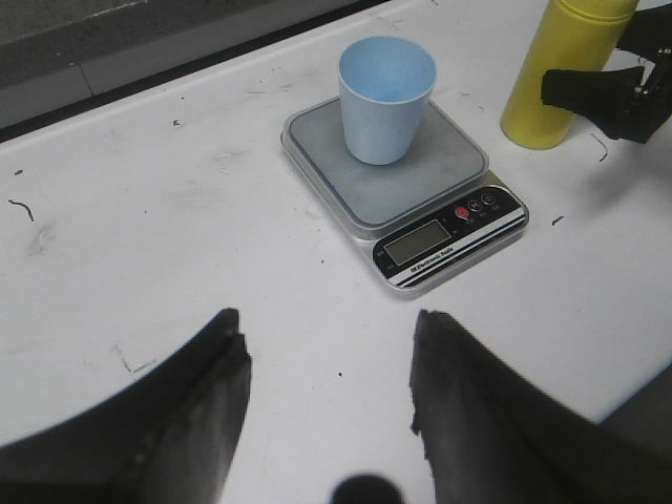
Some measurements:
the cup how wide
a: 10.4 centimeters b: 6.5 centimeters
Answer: b: 6.5 centimeters
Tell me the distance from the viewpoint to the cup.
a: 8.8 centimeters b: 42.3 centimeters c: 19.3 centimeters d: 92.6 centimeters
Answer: b: 42.3 centimeters
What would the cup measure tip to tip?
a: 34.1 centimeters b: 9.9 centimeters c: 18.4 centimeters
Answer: b: 9.9 centimeters
